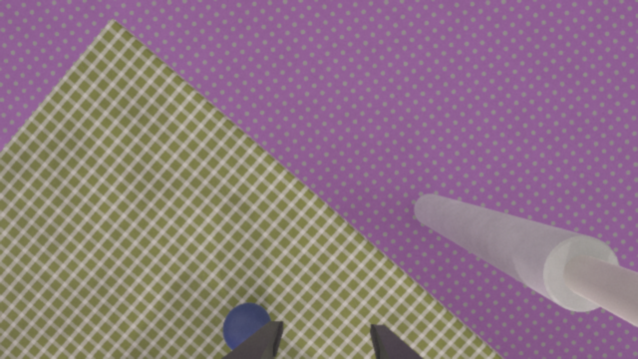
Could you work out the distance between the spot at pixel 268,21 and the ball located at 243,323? ~91.9 centimetres
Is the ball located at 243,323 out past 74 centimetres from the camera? no
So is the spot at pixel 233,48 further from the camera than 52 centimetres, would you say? yes
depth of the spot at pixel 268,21 ~113.7 centimetres
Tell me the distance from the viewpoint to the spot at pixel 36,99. ~115.2 centimetres
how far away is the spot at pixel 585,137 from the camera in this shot ~114.0 centimetres
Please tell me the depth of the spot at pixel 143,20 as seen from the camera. ~114.0 centimetres
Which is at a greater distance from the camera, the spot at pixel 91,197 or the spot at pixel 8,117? the spot at pixel 8,117
